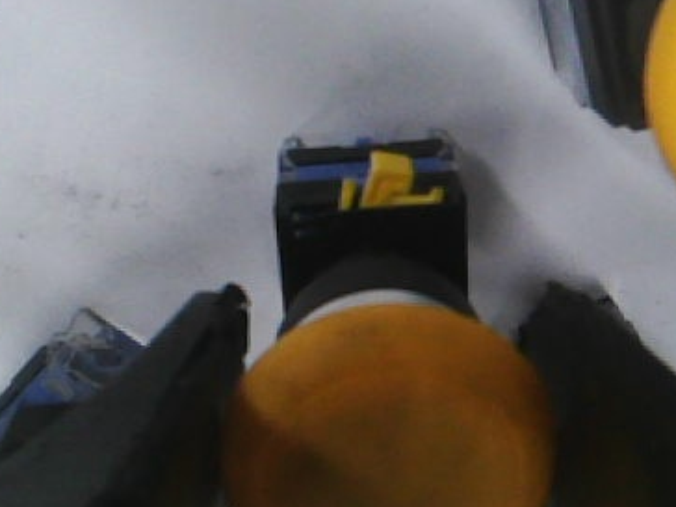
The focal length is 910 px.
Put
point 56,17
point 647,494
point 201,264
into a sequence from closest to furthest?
point 647,494, point 56,17, point 201,264

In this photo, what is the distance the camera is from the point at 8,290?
0.18 m

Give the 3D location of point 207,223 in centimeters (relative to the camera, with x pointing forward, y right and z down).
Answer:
(17.2, -2.4, -0.6)

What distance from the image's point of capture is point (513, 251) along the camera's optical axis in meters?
0.18

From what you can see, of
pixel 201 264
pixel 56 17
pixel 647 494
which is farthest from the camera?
pixel 201 264

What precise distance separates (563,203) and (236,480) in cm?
9.1

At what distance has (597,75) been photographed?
0.13 meters

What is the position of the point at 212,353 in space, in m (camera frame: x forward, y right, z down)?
(0.115, -0.015, 0.012)

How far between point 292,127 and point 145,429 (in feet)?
0.28

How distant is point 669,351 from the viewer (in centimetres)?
18.8

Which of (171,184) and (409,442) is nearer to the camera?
(409,442)

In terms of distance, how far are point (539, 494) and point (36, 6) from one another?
0.11m

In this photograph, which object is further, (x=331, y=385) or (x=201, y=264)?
(x=201, y=264)

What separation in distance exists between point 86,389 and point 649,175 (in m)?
0.11

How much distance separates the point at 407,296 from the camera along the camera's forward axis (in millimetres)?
122

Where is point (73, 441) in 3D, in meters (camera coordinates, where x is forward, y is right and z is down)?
(0.088, -0.024, 0.017)

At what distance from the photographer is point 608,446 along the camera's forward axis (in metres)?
0.10

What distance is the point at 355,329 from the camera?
0.10 m

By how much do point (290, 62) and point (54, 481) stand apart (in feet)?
0.32

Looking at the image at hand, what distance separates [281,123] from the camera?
0.16 meters

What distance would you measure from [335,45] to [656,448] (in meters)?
0.10

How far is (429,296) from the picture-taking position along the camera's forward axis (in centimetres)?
12.5
